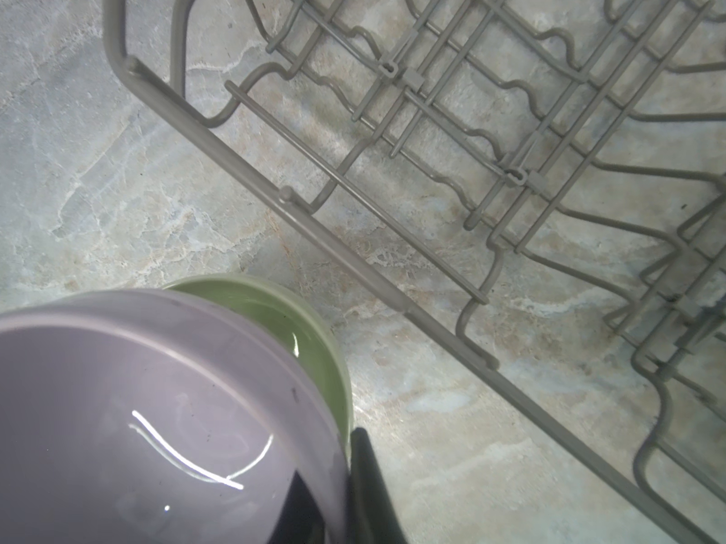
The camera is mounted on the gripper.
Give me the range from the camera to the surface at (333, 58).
It's roughly 17.3 centimeters from the lens.
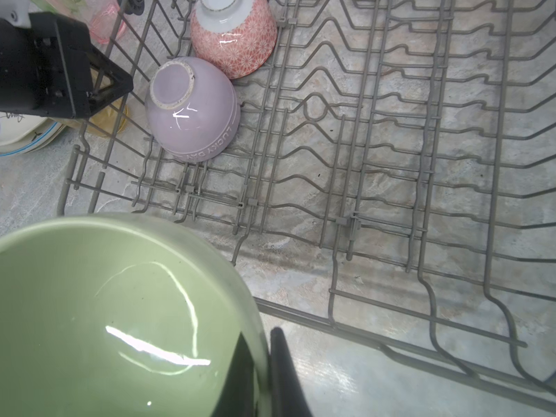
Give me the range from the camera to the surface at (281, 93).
It's roughly 30.4 centimeters from the lens.
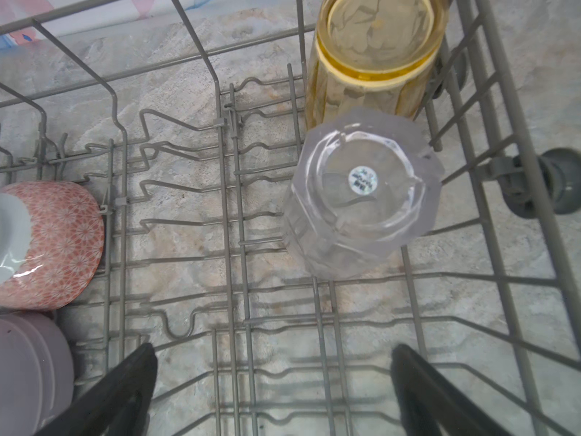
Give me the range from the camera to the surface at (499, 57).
It's roughly 11.8 centimeters from the lens.
